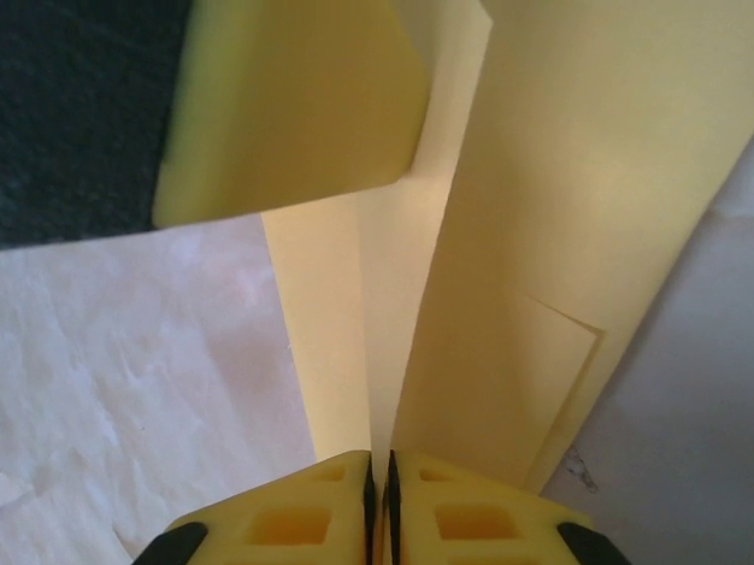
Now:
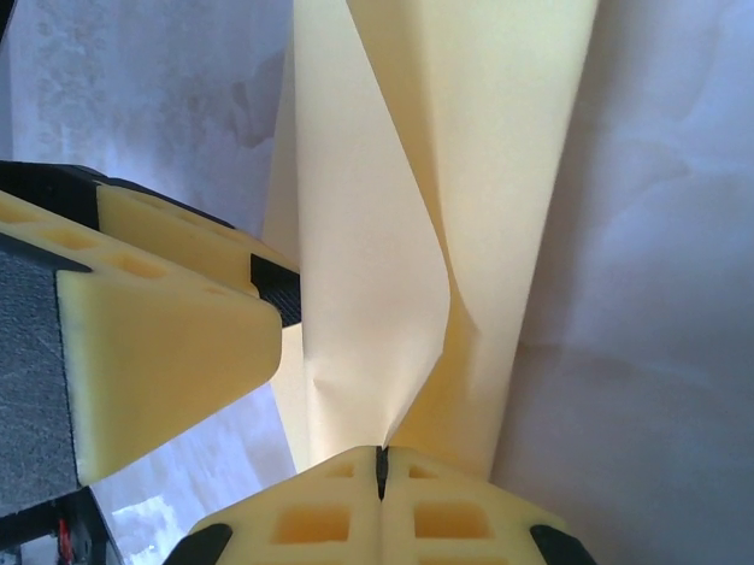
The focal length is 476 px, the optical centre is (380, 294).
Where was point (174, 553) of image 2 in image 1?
on the gripper
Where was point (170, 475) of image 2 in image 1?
[57, 376]
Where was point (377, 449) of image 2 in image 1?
on the gripper
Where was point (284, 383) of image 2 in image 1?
[301, 256]
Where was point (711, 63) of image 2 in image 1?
out of view
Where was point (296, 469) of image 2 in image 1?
[296, 365]
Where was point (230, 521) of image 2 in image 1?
on the gripper
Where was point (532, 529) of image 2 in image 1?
on the gripper
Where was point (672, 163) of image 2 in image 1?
out of view
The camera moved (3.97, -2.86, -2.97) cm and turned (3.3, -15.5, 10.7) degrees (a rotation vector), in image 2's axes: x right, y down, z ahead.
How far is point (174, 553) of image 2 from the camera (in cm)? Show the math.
Match in image 1: it moves with the camera, so can't triangulate
Depth by eye ≈ 5.8 cm
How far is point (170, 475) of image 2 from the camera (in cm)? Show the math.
Match in image 1: (57, 376)
Lens distortion: small
Without the rotation = (57, 376) rotated by (-3.3, 15.5, -10.7) degrees = (236, 434)
Disparity in x = 236 − 170 = 66 px
Pixels from centre = 236 − 380 = -144 px
Depth = (focal length × move right − pixels from centre × move ahead) ÷ disparity = (476 × 3.97 − (-144) × (-2.97)) ÷ 66 = (1889.72 − 427.68) ÷ 66 = 1462.04 ÷ 66 = 22.2 cm
